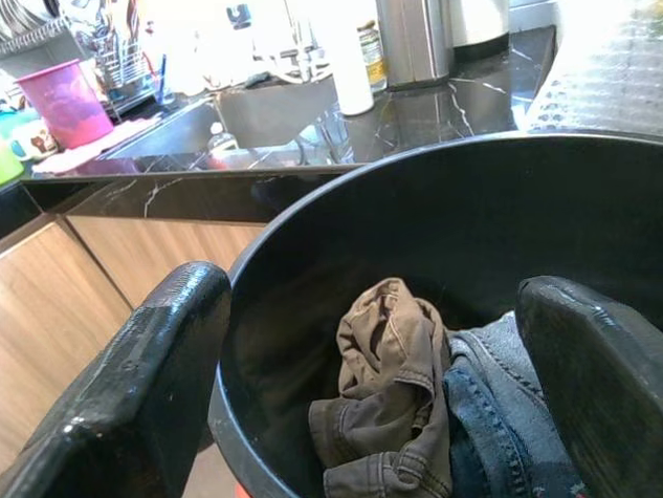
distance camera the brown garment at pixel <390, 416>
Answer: About 11.4 inches.
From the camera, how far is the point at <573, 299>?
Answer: About 3.1 inches.
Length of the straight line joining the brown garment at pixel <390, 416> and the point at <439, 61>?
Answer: About 24.2 inches.
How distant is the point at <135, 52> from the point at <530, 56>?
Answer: About 41.4 inches.
